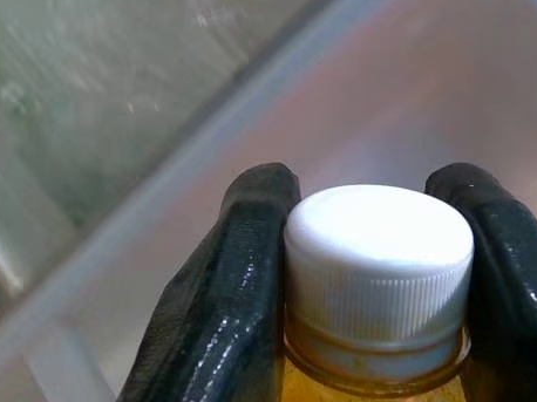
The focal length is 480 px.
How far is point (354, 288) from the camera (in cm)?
6.3
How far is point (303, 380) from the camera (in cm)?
7.0
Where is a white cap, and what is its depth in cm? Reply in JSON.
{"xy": [379, 258], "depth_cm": 6.4}
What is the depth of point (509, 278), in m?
0.062
